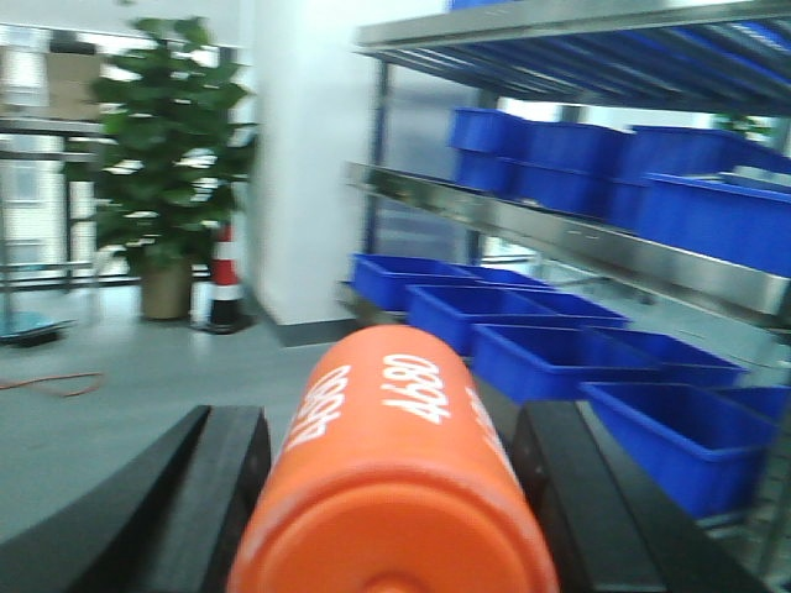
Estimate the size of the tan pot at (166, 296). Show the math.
True size ≈ 23.6 cm
Edges: (166, 268), (166, 319)
Size in pixels = 319 - 268 = 51 px
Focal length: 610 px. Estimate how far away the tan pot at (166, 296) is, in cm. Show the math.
Distance from the camera = focal length · true size / size in pixels = 610 · 23.6 / 51 = 282.3 cm
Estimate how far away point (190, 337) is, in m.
2.604
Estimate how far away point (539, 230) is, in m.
1.612
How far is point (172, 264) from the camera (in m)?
2.605
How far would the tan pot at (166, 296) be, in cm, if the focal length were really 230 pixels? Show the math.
Distance from the camera = focal length · true size / size in pixels = 230 · 23.6 / 51 = 106.4 cm
